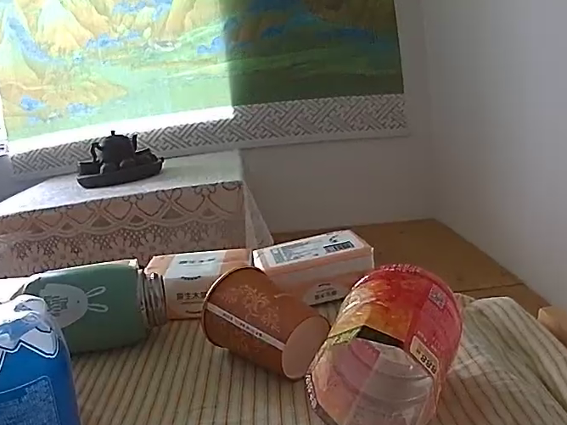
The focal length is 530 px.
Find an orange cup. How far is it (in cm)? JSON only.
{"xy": [255, 321], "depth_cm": 38.4}
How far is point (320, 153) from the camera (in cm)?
179.0
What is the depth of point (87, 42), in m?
1.685
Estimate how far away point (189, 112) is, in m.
1.767
